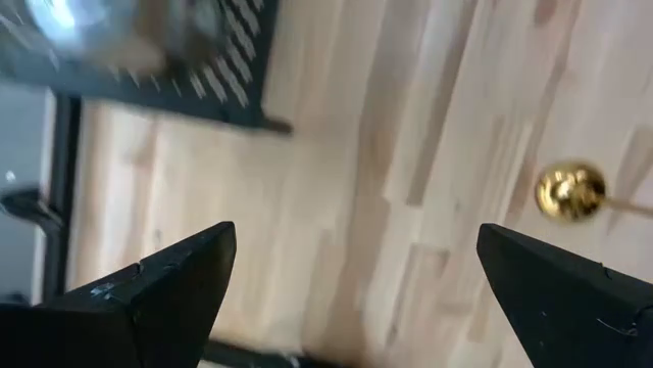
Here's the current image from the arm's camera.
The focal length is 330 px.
So how far away from us is the surface at <628, 270> in this picture? A rough figure will do. 35 centimetres
Give the depth of the surface at <43, 107> relative to the camera. A rough figure will do. 38 centimetres
I'd like the distance from the camera to the surface at <244, 152>. A rough figure will do. 37 centimetres
distance from camera to the surface at <533, 147>? A rough figure will do. 34 centimetres
Compute the depth of the surface at <602, 85> in camera coordinates. A rough figure will do. 33 centimetres
